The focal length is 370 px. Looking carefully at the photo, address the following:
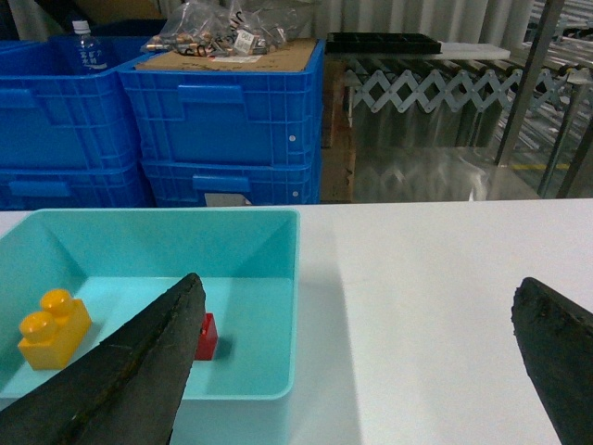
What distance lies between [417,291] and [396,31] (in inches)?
71.91

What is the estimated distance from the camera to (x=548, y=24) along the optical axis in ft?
3.67

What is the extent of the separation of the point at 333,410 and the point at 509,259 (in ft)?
1.12

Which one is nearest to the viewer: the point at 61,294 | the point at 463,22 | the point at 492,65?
the point at 61,294

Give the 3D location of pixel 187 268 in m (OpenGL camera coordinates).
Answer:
(-0.140, -0.046, -0.454)

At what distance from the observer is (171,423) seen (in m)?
0.08

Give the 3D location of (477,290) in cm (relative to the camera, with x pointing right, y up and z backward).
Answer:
(21.9, -7.5, -46.2)

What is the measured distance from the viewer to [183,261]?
0.45 meters

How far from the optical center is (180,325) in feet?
0.27

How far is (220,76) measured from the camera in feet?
1.89

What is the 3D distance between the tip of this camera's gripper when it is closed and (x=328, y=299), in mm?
349

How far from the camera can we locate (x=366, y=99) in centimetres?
144.5

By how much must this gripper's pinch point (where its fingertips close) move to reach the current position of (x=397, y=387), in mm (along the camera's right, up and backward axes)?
(81, -127, -250)

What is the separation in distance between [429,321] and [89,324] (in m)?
0.37

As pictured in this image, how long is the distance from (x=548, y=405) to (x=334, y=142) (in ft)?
3.37

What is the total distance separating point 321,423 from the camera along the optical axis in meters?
0.32

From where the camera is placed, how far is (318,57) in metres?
0.72

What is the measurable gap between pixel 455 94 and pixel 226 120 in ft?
3.89

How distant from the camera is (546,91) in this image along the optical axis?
147.4cm

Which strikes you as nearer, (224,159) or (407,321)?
(407,321)

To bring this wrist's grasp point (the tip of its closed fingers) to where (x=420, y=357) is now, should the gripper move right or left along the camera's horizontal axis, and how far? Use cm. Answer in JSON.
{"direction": "right", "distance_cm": 11.2}

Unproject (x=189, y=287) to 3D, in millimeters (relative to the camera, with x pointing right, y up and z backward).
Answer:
(-28, -14, -93)

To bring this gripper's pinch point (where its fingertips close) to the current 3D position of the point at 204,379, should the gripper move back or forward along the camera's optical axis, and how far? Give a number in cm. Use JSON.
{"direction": "forward", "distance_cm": 24.8}

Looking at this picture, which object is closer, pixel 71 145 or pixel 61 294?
pixel 61 294

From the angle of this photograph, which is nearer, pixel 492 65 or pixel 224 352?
pixel 224 352

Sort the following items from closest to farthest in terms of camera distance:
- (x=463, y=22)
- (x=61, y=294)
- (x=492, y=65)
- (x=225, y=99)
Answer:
1. (x=61, y=294)
2. (x=225, y=99)
3. (x=492, y=65)
4. (x=463, y=22)

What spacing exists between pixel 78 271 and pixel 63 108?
28.8cm
